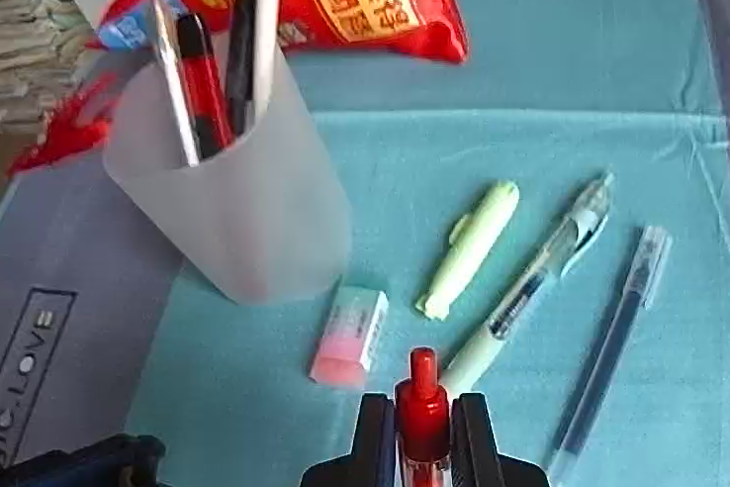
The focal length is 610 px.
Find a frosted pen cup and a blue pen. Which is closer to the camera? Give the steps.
Frosted pen cup: pixel (257, 214), depth ≈ 20.6 cm
Blue pen: pixel (653, 244), depth ≈ 23.2 cm
Depths: 20.6 < 23.2
Closer to the camera: frosted pen cup
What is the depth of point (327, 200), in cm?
23.9
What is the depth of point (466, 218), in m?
0.254
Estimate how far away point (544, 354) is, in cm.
22.3
